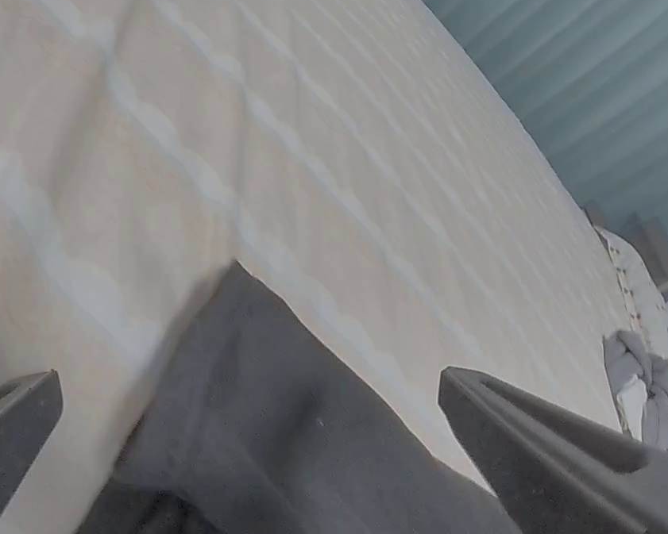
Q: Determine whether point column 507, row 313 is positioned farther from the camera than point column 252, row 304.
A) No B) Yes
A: B
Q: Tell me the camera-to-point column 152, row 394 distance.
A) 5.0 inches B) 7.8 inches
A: A
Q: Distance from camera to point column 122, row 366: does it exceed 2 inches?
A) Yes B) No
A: A
